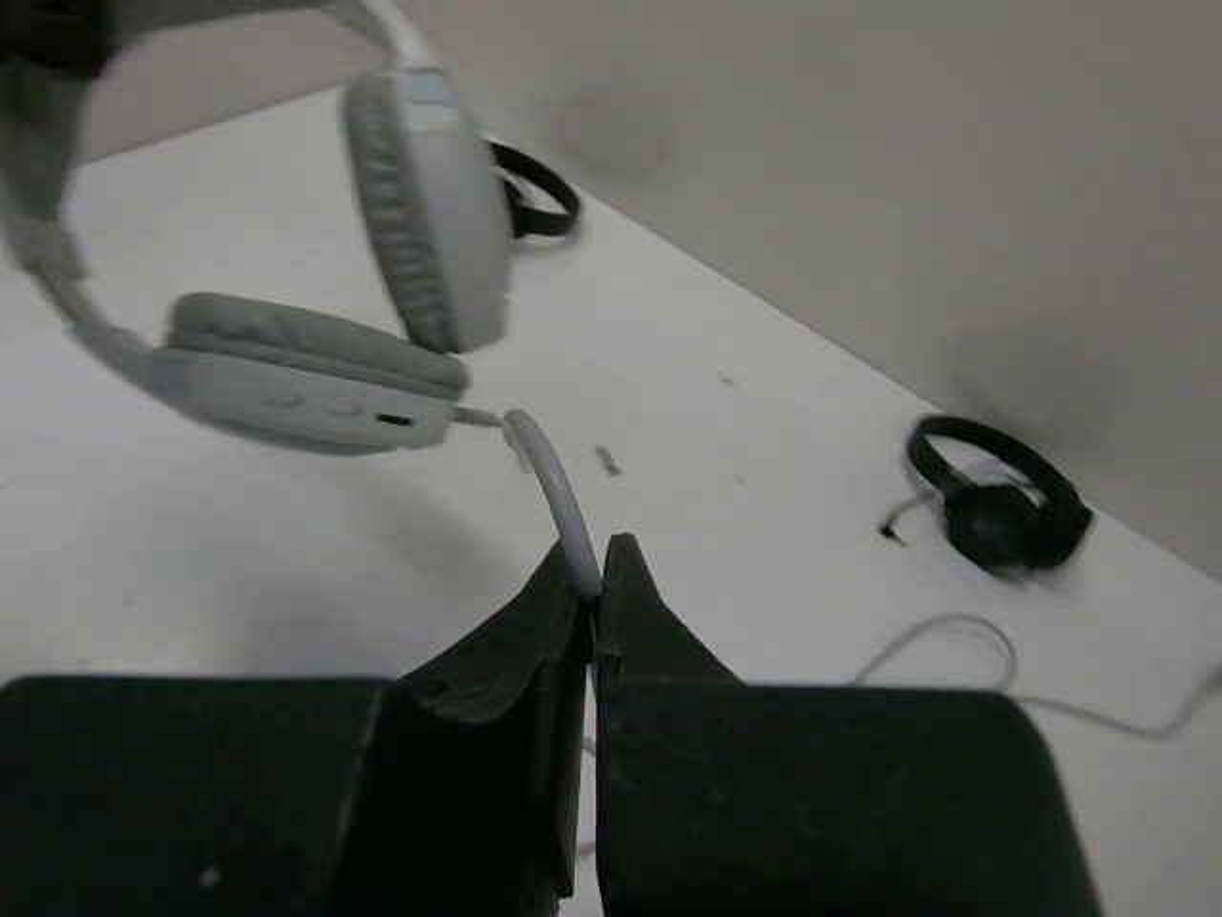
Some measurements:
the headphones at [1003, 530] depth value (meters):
0.62
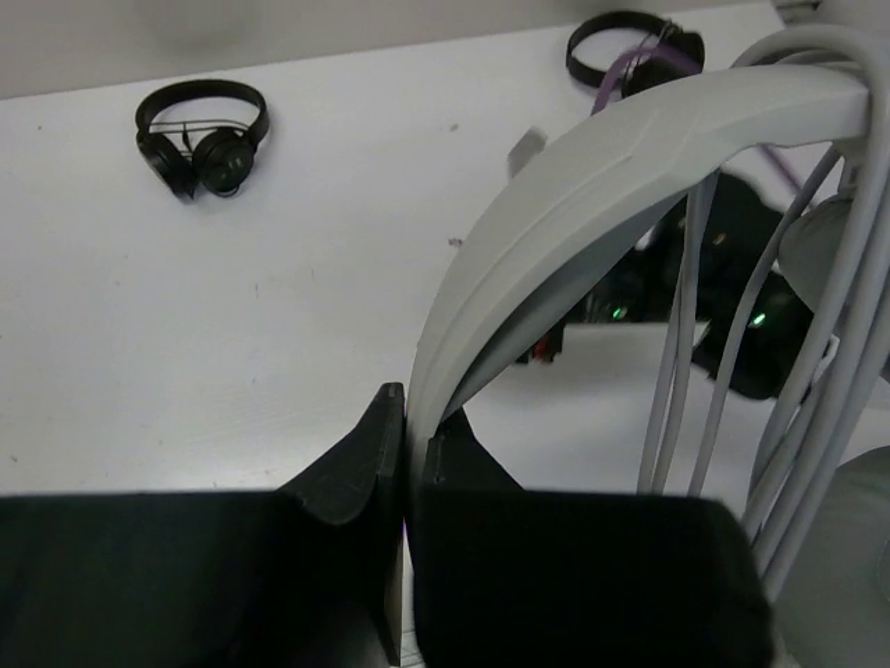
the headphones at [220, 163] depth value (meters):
0.61
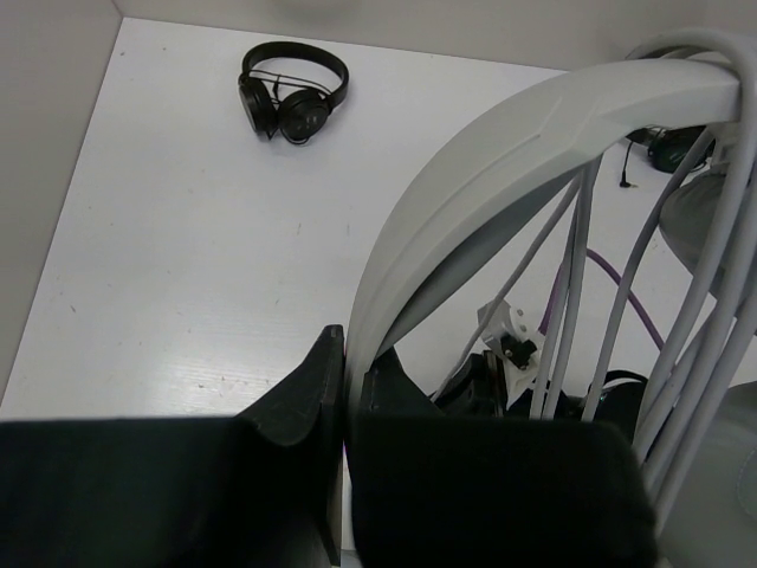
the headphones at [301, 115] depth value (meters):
0.61
